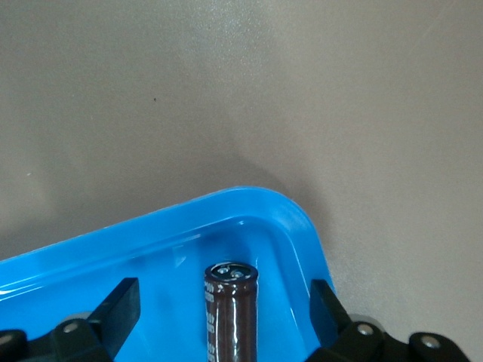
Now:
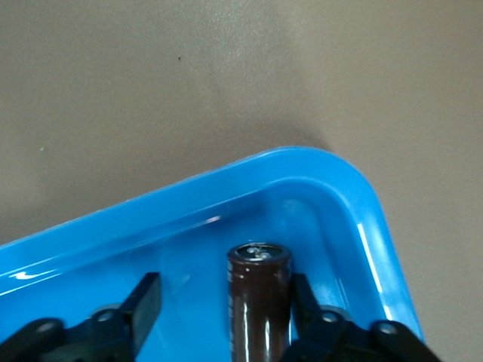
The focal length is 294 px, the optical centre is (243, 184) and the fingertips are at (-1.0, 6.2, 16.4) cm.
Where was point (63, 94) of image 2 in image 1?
[49, 126]
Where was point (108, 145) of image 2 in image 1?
[89, 173]
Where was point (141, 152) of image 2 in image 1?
[119, 180]
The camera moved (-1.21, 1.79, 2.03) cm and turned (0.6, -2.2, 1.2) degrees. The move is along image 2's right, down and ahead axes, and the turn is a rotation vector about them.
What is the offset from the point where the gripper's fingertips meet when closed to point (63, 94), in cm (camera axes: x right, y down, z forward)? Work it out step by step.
Match in image 1: (49, 126)
Lens distortion: small
Corrected for the turn = (49, 126) rotated by (-0.6, 2.2, -1.2) degrees = (64, 134)
Shift in y = 134 - 94 = 40 px
Pixels from centre = 134 - 184 = -50 px
Depth = (focal length · move down - pixels from centre · move ahead) / shift = (294 · 1.79 - (-50) · 2.03) / 40 = (526.26 - (-101.5)) / 40 = 627.76 / 40 = 15.7 cm
Right of the camera ≈ -9.8 cm
Down from the camera ≈ -4.9 cm
Offset = (right, down, depth) - fingertips = (-9.8, -4.9, 15.7) - (-1.0, 6.2, 16.4) = (-8.8, -11.1, -0.7) cm
Between the fingers? no
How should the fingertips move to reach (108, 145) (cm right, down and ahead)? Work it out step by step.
Match in image 1: (89, 173)
Lens distortion: small
Corrected for the turn = (89, 173) rotated by (-0.6, 2.2, -1.2) degrees = (103, 179)
Shift in y = 179 - 145 = 34 px
Pixels from centre = 179 - 184 = -5 px
Depth = (focal length · move down - pixels from centre · move ahead) / shift = (294 · 1.79 - (-5) · 2.03) / 34 = (526.26 - (-10.15)) / 34 = 536.41 / 34 = 15.8 cm
Right of the camera = (x - centre x) · depth / focal length = (108 - 243) · 15.8 / 294 = -7.3 cm
Down from the camera = (y - centre y) · depth / focal length = (145 - 184) · 15.8 / 294 = -2.1 cm
Offset = (right, down, depth) - fingertips = (-7.3, -2.1, 15.8) - (-1.0, 6.2, 16.4) = (-6.3, -8.3, -0.6) cm
Between the fingers? no
